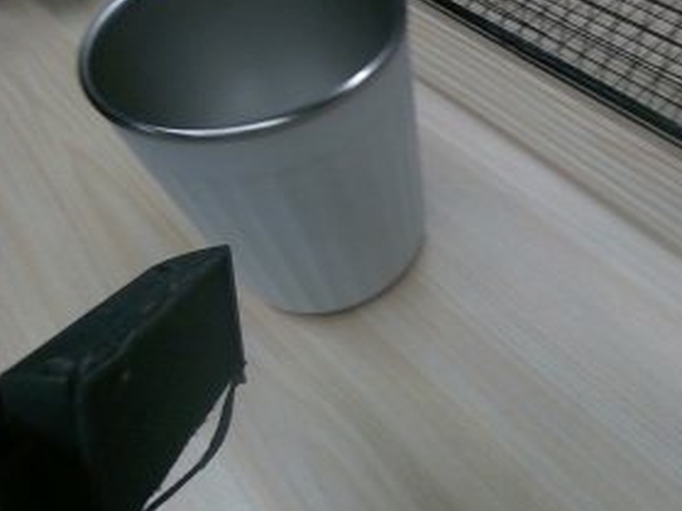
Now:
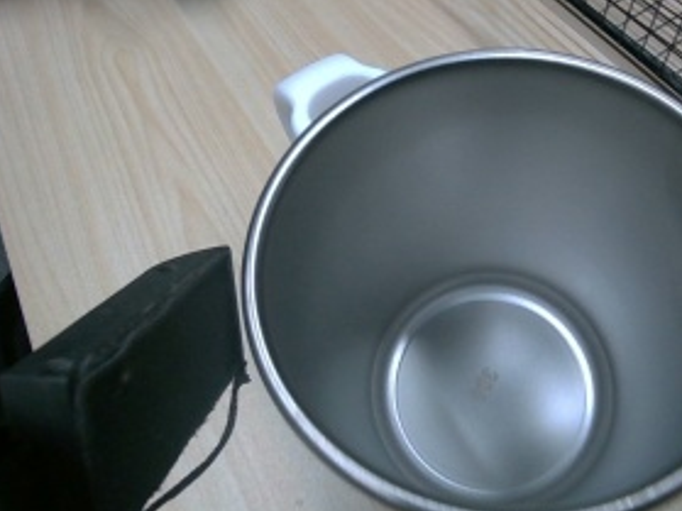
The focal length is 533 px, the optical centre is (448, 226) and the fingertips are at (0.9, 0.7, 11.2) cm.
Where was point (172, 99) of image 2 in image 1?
[56, 86]
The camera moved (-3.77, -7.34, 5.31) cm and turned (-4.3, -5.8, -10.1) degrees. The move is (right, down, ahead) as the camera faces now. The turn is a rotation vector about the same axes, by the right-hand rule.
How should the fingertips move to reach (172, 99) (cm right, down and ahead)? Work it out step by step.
Match in image 1: (56, 86)
Lens distortion: small
With the camera's turn undone = (56, 86) rotated by (4.3, 5.8, 10.1) degrees = (157, -7)
Disparity in y = -7 − 99 = -106 px
Pixels from centre = -7 − 226 = -233 px
Depth = (focal length × move down − pixels from centre × move ahead) ÷ disparity = (533 × (-7.34) − (-233) × 5.31) ÷ (-106) = (-3912.22 − (-1237.23)) ÷ (-106) = -2674.99 ÷ (-106) = 25.2 cm
Right of the camera ≈ -13.2 cm
Down from the camera ≈ -6.1 cm
From the fingertips = (right, down, depth) − fingertips = (-13.2, -6.1, 25.2) − (0.9, 0.7, 11.2) = (-14.1, -6.8, 14.0) cm
Between the fingers? no
